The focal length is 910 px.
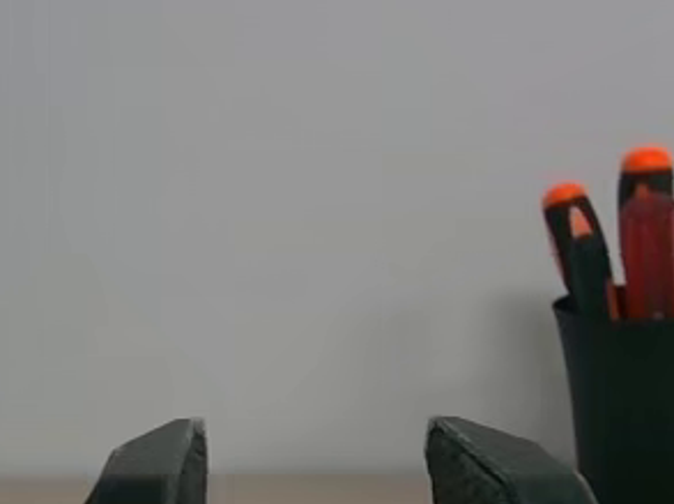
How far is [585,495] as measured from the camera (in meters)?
0.073

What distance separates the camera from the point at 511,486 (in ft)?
0.244

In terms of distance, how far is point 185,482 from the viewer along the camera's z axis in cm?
7.6

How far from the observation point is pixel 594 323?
41.4 centimetres

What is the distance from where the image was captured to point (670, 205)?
39.4 centimetres
